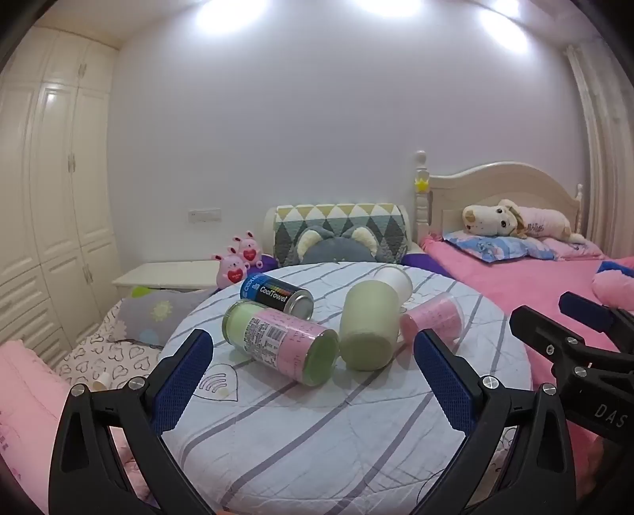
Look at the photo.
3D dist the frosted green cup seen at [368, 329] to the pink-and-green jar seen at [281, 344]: 9 centimeters
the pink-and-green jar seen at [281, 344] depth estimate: 23 centimeters
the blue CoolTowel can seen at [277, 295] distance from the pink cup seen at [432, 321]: 20 centimeters
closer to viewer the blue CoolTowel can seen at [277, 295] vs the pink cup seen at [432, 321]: The pink cup
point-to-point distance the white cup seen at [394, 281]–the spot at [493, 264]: 85 centimeters
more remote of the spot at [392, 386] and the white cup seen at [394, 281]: The white cup seen at [394, 281]
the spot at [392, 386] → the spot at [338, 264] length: 39 centimeters
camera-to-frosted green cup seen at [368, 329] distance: 24 centimeters
